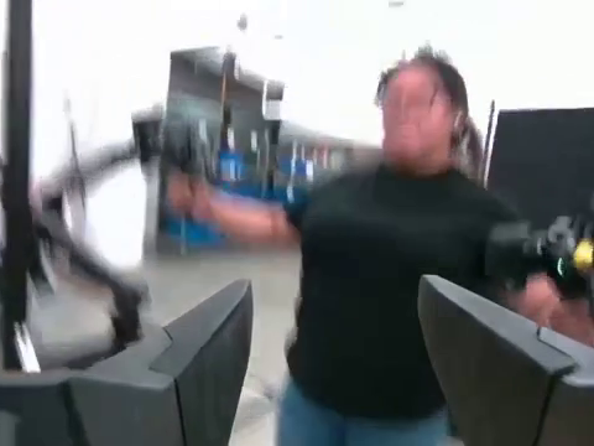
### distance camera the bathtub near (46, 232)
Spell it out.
No bathtub in view

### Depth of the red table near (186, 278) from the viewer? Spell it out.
Red table not found

